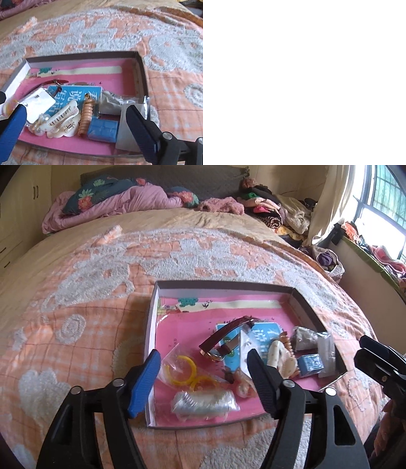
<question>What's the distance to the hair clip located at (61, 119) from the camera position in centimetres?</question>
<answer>21.0 centimeters</answer>
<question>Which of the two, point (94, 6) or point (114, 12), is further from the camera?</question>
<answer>Point (94, 6)</answer>
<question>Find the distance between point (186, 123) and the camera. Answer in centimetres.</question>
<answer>19.6 centimeters</answer>
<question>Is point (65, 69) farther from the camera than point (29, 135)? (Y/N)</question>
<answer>Y</answer>
